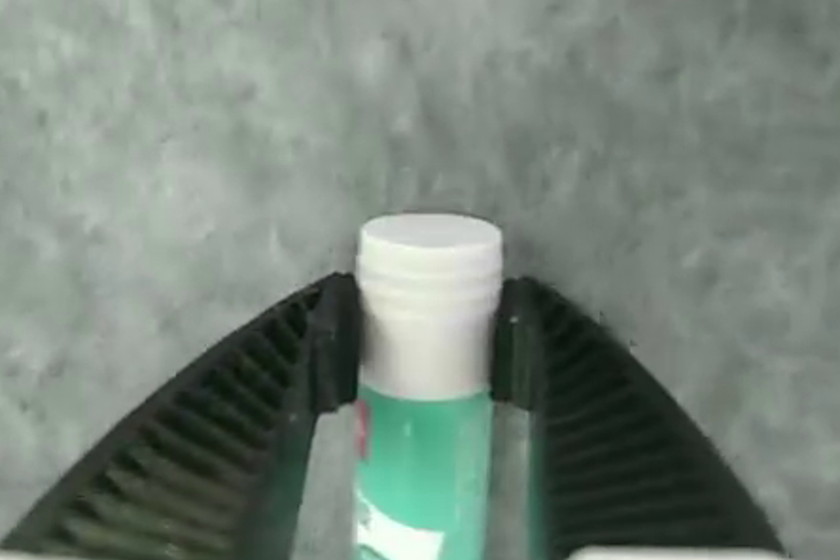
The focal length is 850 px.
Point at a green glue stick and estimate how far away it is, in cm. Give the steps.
Pixel: (428, 269)
Edge pixels: (356, 415), (490, 417)
Span in the image = √((490 - 356)² + (417 - 415)²) = 134 px
Actual span ≈ 1.9 cm
Distance from the camera = focal length · actual span / span in the image = 850 · 1.9 / 134 = 12.1 cm
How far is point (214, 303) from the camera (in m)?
0.128
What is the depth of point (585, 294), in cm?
13.1
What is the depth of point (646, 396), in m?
0.103
